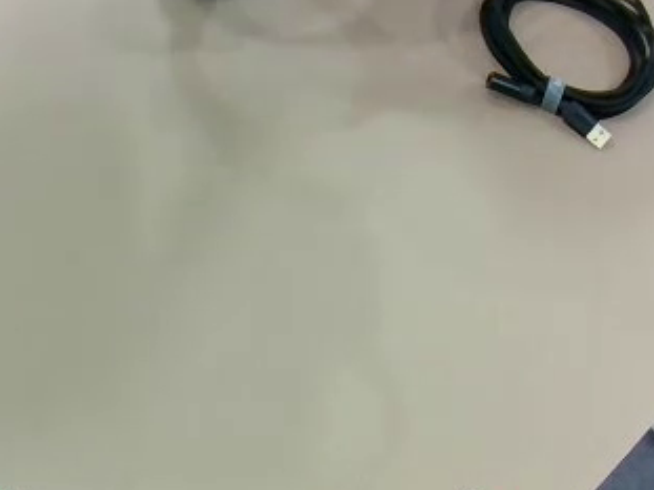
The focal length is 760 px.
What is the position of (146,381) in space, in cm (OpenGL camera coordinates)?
(-9.6, -7.3, -39.4)

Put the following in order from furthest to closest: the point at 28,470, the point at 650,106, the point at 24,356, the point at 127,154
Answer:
the point at 650,106, the point at 127,154, the point at 24,356, the point at 28,470

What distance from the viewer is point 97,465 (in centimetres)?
37.1

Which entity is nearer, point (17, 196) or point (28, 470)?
point (28, 470)

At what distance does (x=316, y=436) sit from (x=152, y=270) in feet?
0.433

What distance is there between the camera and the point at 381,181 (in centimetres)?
45.8

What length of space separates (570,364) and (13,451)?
0.311 metres

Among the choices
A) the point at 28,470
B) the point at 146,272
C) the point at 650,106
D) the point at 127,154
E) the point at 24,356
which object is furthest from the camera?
the point at 650,106

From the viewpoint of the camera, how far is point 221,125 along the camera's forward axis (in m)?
0.471

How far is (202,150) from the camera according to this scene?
0.461m

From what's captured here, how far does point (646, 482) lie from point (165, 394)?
1167 millimetres

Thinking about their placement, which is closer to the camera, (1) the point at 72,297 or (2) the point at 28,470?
(2) the point at 28,470

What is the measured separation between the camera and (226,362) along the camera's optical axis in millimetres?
402

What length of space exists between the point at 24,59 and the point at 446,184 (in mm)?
296

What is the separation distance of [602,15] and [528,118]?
0.127 metres

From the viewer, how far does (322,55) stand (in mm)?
501

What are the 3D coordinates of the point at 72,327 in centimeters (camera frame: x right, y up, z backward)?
(-14.1, -4.5, -40.5)

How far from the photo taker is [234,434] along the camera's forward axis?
1.259ft

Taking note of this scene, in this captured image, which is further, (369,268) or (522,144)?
(522,144)

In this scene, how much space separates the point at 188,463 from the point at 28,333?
119 mm

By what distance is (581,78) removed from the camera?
0.508 metres

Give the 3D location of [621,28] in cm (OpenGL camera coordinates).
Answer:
(22.2, 16.3, -52.8)

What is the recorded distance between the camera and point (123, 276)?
42.0 cm
